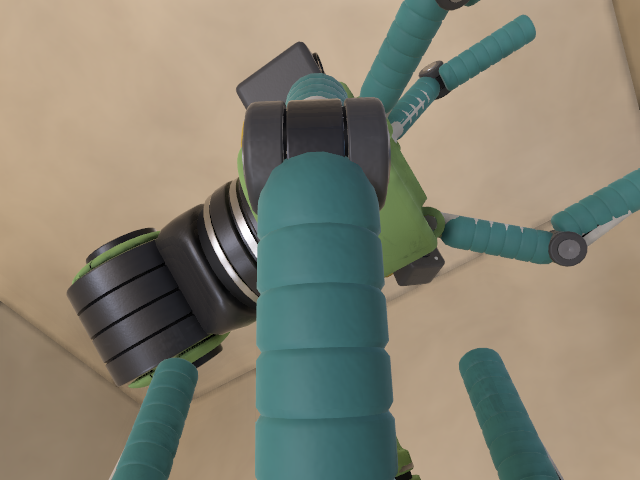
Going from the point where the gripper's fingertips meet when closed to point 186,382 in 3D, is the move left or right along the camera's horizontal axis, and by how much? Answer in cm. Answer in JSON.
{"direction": "left", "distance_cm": 4.3}

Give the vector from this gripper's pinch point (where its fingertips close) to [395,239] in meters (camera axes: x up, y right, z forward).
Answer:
(0.017, 0.027, 0.032)

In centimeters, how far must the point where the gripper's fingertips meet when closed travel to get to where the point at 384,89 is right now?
7.3

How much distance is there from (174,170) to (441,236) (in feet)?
6.708

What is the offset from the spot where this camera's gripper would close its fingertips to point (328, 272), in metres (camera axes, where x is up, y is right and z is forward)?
(0.014, -0.001, -0.090)

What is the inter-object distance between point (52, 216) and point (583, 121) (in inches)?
100.96

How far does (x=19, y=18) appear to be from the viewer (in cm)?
171.8

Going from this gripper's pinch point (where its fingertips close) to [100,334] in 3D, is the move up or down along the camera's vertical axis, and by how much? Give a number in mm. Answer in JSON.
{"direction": "down", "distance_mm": 25}

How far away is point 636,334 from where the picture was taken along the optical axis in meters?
1.610

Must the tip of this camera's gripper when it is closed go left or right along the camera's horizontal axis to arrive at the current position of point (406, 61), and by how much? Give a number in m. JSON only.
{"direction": "right", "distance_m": 0.026}

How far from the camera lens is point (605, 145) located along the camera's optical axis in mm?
2073

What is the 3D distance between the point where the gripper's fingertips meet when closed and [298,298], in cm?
9.1

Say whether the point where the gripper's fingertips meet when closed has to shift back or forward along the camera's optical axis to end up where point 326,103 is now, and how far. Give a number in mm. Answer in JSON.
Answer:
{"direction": "back", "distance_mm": 82}

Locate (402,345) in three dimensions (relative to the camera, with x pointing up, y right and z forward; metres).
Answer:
(-0.531, 0.415, 2.212)

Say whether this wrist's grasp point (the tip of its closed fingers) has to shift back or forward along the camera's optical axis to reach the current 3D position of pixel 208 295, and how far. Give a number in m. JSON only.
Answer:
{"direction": "forward", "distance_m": 0.053}

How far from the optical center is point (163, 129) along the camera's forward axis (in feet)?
6.442

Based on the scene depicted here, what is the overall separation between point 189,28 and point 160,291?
1.842 metres

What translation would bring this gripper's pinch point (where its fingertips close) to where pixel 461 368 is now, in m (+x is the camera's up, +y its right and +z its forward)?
(-0.025, 0.044, 0.011)

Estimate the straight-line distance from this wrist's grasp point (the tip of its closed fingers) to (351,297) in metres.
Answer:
0.091

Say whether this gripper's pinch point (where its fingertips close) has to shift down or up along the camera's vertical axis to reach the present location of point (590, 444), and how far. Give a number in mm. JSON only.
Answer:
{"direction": "down", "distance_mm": 651}
